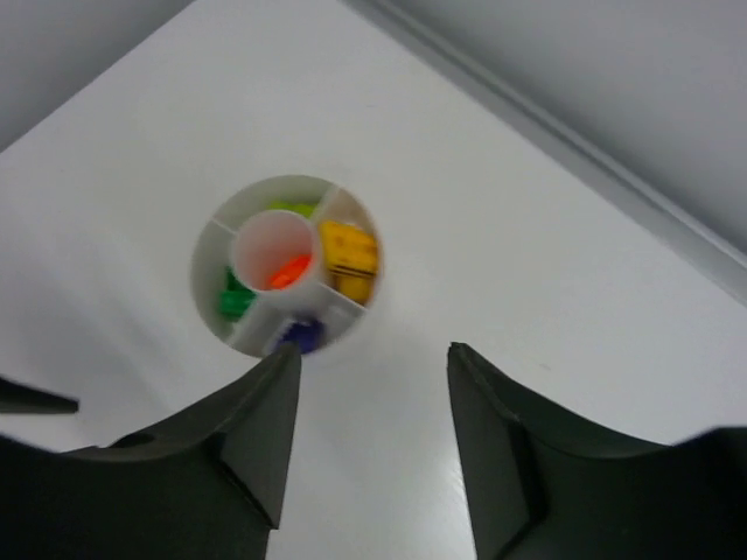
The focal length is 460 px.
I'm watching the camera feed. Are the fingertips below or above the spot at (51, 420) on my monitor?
Above
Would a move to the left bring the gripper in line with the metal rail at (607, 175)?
No
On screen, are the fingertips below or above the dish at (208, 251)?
Below
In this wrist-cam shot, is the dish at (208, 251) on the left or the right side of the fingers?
Left
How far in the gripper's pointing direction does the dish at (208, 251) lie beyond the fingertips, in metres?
0.182 metres
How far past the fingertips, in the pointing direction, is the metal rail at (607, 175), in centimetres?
28.7 centimetres
